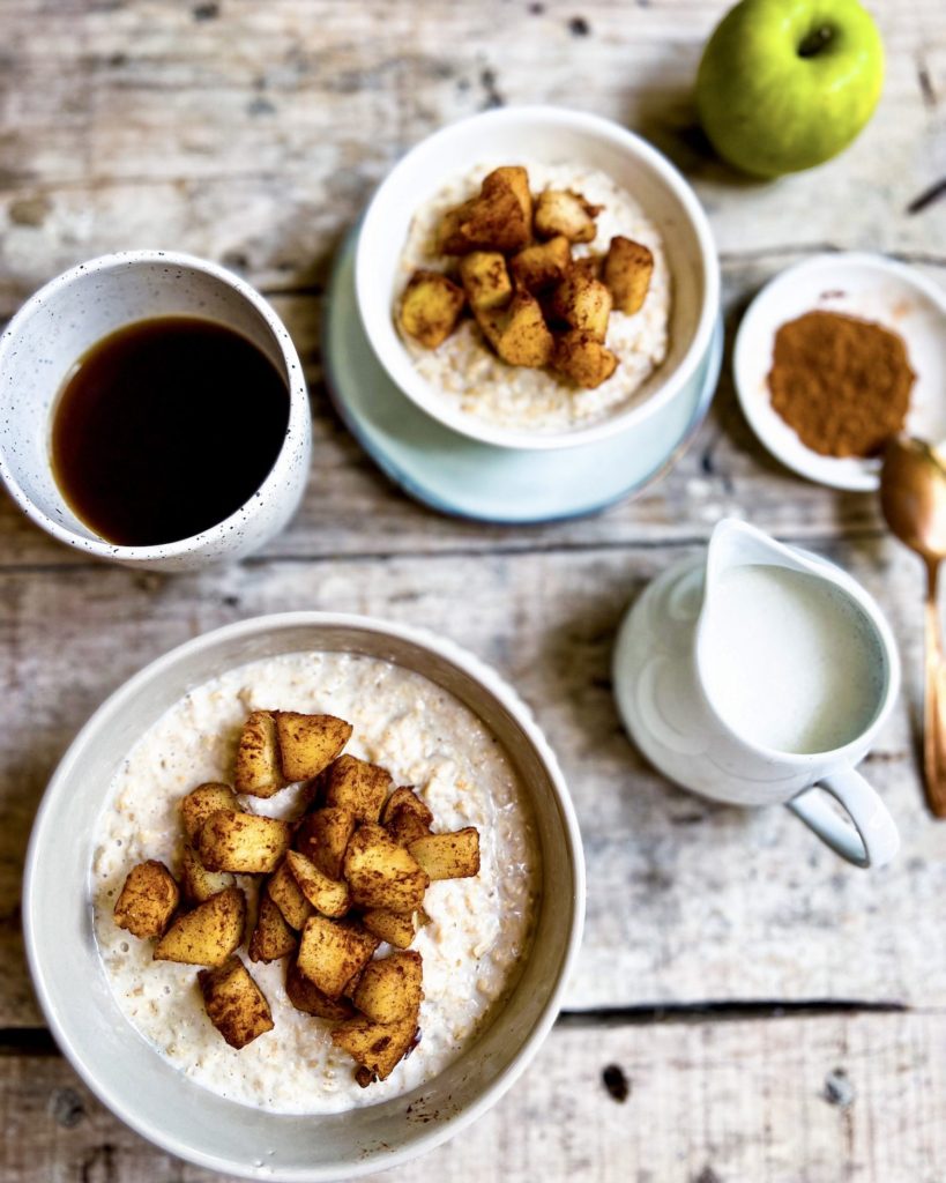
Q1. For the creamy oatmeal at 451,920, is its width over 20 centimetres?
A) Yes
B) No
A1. B)

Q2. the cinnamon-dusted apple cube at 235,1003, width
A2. 1.8 centimetres.

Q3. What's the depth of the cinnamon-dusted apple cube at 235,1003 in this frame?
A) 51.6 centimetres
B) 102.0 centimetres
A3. A)

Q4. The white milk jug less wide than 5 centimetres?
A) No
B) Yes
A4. A)

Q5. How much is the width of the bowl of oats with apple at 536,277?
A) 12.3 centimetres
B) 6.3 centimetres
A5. A)

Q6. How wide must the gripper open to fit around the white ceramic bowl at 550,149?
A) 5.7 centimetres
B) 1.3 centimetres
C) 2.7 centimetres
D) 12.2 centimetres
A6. D)

